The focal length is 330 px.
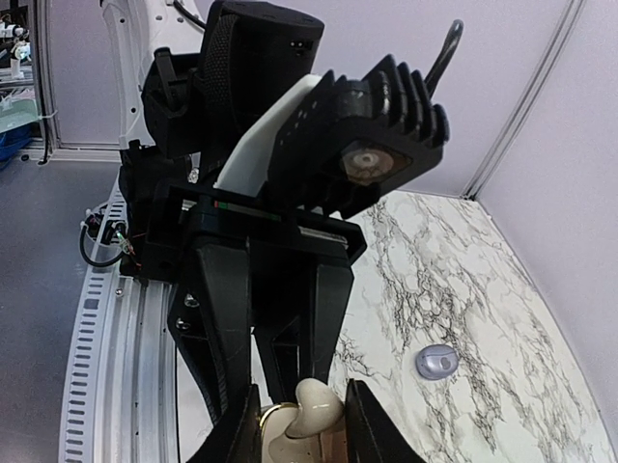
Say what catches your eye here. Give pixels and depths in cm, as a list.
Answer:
- cream earbud [316, 405]: 9.2 cm

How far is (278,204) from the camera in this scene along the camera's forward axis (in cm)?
14.1

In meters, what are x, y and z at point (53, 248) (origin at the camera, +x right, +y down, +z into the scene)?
(-0.350, 0.027, 0.382)

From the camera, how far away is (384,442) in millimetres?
61

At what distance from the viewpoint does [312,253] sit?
136mm

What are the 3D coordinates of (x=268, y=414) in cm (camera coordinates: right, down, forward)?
(-1.0, 6.0, 9.6)

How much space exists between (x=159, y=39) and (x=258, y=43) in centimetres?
13.2

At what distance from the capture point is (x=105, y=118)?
53.4 centimetres

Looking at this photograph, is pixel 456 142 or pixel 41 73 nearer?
pixel 41 73

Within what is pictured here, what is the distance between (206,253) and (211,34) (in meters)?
0.12

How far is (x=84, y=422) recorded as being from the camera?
25.2cm

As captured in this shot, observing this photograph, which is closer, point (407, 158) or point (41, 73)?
point (407, 158)

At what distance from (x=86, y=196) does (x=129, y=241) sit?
15.1cm

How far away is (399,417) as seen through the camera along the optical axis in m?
0.35

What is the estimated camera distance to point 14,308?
0.996 feet

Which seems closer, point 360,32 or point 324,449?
point 324,449

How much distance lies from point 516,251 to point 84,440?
888 millimetres

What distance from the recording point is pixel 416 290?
1.666ft
